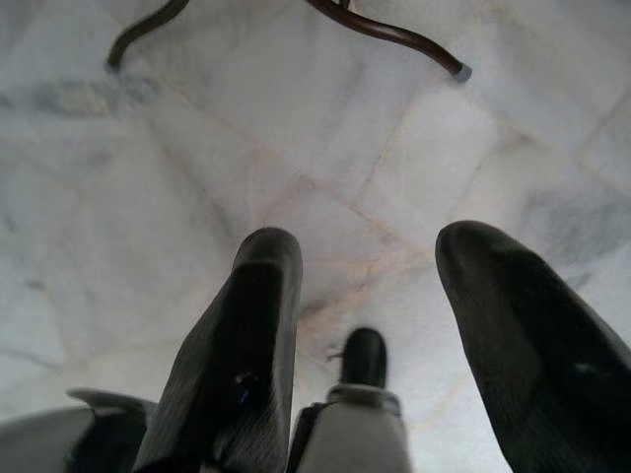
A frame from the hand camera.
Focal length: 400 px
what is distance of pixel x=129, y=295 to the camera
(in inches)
That's 27.4 inches.
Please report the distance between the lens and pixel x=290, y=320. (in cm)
I'd estimate 7.7 centimetres.
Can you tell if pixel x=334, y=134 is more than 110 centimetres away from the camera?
nope
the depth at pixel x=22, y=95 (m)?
Depth: 0.825 metres.
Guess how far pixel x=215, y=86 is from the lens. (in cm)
I'd estimate 71.5 centimetres.
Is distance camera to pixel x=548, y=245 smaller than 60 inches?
yep
